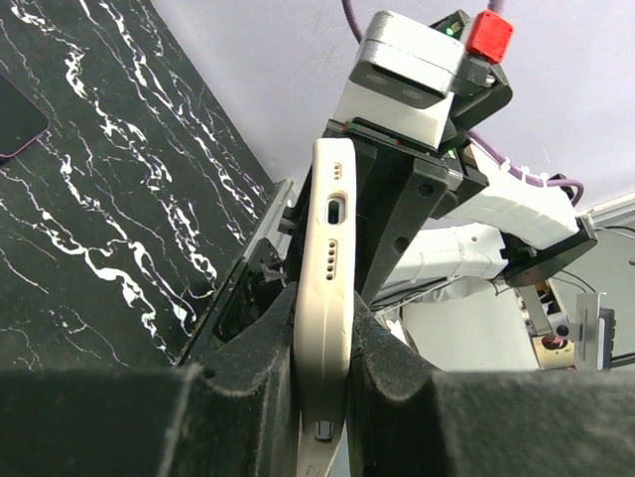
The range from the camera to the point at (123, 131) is 47.7 centimeters.
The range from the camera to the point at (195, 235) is 51.9 centimeters.
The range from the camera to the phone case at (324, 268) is 9.5 centimeters.
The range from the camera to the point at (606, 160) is 67.3 centimeters.
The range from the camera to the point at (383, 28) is 17.8 centimeters.
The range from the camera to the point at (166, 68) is 59.4 centimeters.
